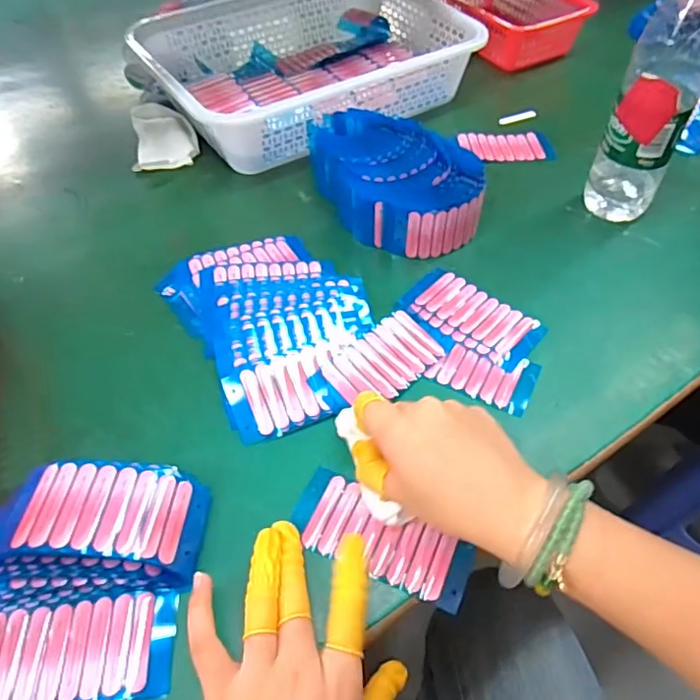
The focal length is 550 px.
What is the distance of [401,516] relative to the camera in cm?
34.3

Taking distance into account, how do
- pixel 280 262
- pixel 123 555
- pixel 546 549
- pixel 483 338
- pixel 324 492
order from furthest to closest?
pixel 280 262 > pixel 483 338 > pixel 324 492 > pixel 123 555 > pixel 546 549

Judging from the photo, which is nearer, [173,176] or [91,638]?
[91,638]

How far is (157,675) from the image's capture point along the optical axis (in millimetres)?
304

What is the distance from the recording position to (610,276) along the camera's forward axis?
20.08 inches

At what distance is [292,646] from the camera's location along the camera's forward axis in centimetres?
29.2

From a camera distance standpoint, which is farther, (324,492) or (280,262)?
(280,262)

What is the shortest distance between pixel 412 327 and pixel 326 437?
11.9 centimetres

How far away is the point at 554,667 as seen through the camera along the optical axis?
50.9cm

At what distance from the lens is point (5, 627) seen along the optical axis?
323mm

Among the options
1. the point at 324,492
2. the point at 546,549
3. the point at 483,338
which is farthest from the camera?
the point at 483,338

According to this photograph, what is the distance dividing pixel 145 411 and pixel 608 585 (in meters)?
0.328

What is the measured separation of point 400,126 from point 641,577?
18.25 inches

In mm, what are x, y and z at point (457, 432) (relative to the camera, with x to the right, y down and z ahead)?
(62, 47, 312)

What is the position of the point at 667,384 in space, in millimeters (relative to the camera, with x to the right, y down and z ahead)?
(252, 28, 425)

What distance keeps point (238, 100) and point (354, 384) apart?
1.198ft

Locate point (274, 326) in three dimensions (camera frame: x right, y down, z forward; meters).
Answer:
(-0.059, -0.018, 0.441)

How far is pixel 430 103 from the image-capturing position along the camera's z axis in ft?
2.189

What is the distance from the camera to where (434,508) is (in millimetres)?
308

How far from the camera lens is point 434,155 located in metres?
0.529

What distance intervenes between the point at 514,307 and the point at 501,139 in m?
0.267

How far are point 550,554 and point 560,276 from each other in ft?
1.004

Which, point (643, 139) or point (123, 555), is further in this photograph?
point (643, 139)
